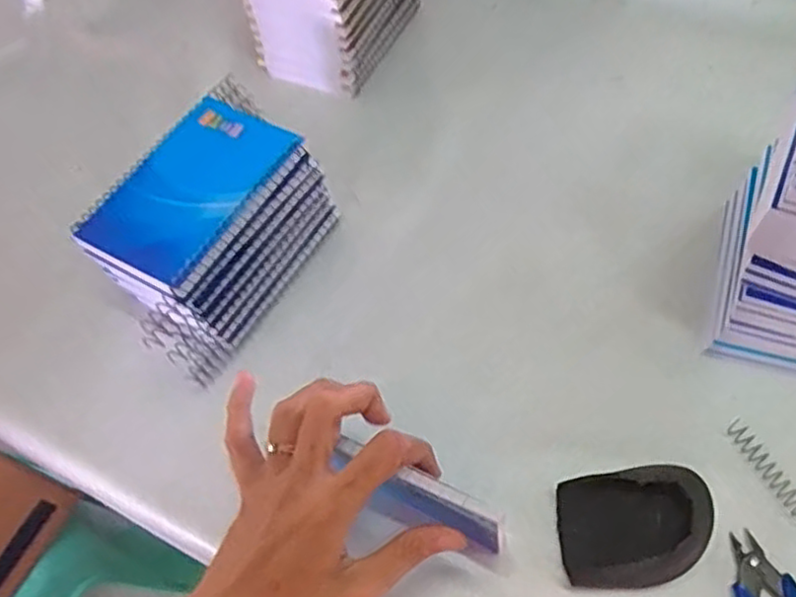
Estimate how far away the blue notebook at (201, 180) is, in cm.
42.0
